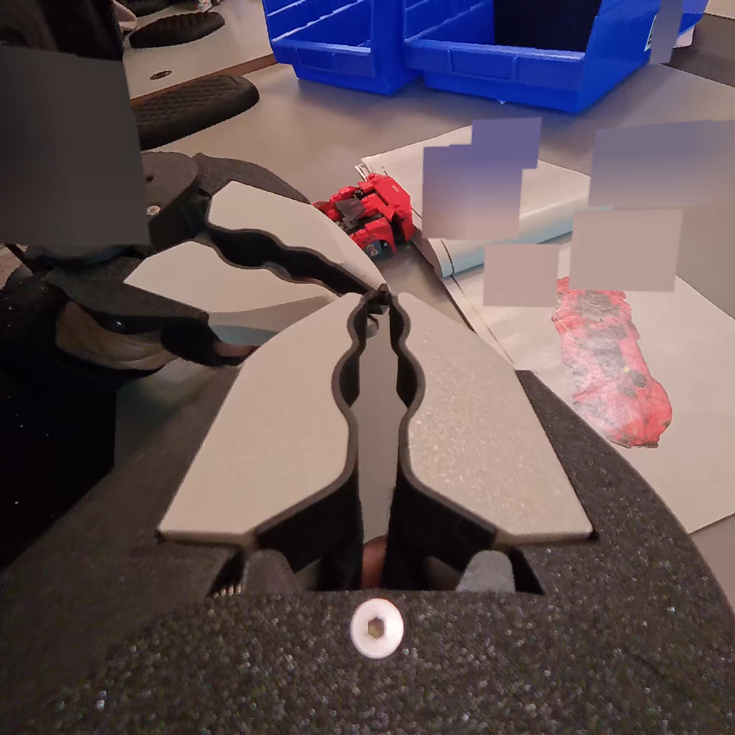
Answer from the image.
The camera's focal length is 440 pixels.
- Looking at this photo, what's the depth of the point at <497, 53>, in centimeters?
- 36.0 cm
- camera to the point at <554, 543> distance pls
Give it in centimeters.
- 6.5 cm
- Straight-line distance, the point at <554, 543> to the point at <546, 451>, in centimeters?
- 1.7 cm
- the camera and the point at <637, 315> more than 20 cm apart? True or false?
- true
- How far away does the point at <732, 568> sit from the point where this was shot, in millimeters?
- 168 mm
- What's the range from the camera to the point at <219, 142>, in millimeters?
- 495 mm
